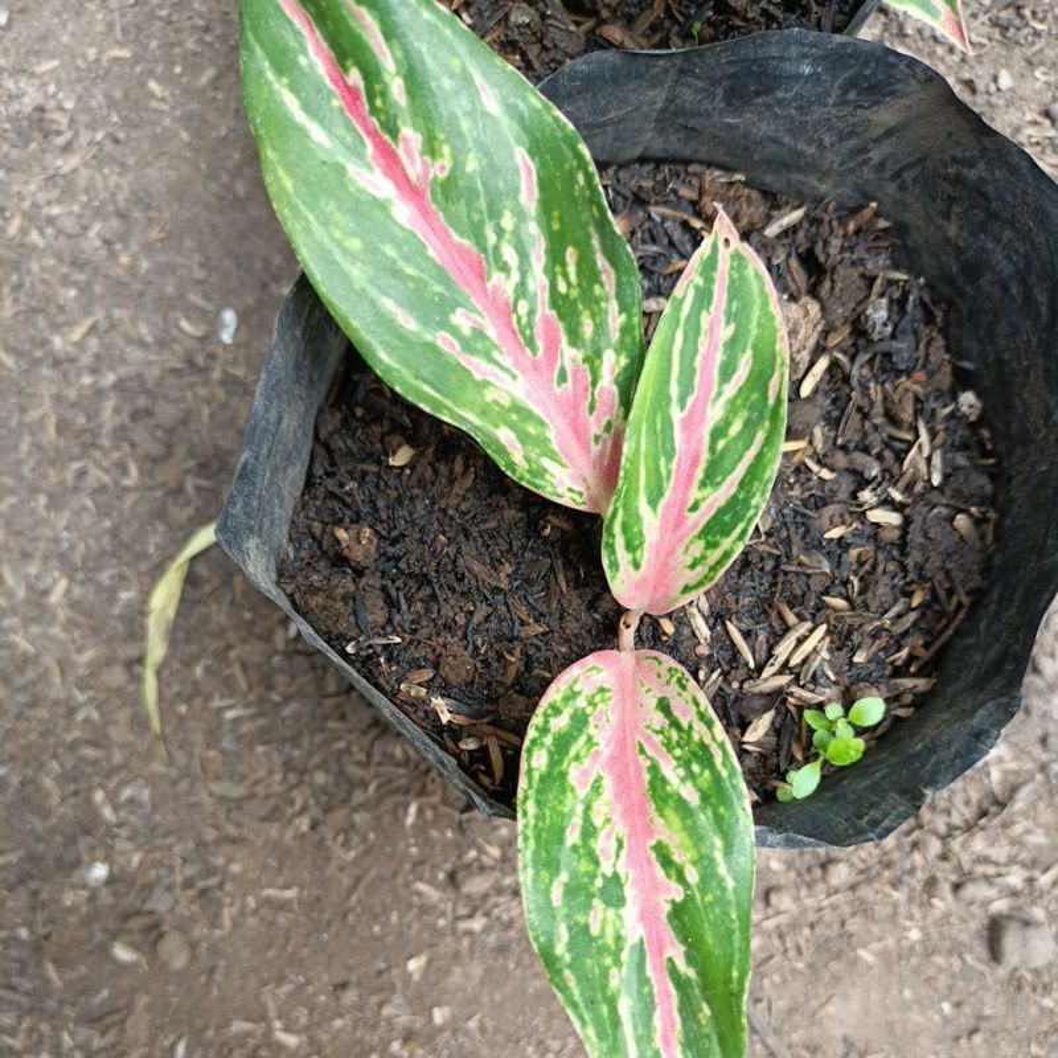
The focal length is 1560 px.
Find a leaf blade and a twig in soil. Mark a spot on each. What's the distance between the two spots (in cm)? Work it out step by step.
Leaf blade: pixel (698, 433), depth ≈ 34.5 cm
Twig in soil: pixel (940, 640), depth ≈ 39.0 cm
Difference across the image ≈ 8.2 cm
Depth difference = 39.0 − 34.5 = 4.5 cm
Straight-line distance = √(difference across the image² + depth difference²) = √(8.2² + 4.5²) = 9.4 cm
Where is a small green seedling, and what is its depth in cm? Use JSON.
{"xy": [832, 743], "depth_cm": 37.5}
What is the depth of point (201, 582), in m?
0.425
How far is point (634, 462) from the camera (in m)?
0.338
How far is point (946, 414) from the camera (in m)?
0.398
